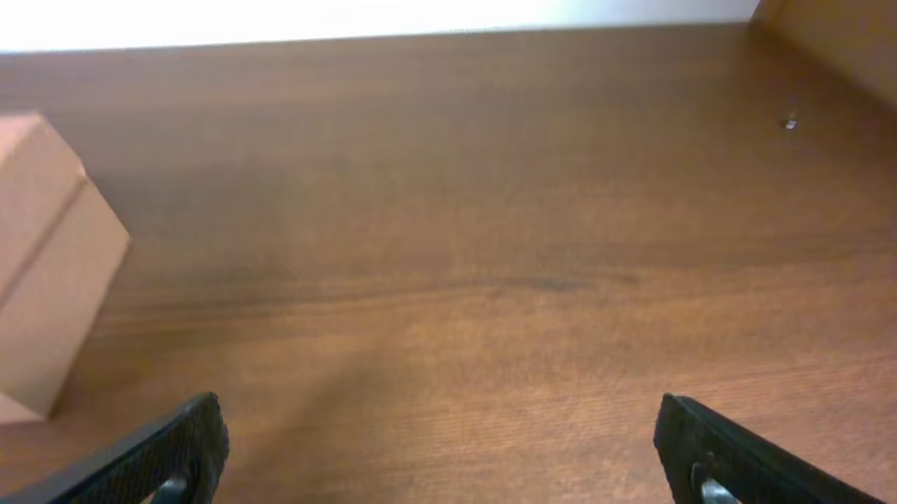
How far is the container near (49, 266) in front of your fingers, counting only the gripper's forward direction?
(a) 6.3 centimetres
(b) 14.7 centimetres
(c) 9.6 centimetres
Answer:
b
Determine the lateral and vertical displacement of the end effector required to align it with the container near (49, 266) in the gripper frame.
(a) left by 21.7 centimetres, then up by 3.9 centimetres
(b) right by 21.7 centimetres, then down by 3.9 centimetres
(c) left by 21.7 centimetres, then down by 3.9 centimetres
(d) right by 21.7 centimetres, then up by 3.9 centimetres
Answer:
c
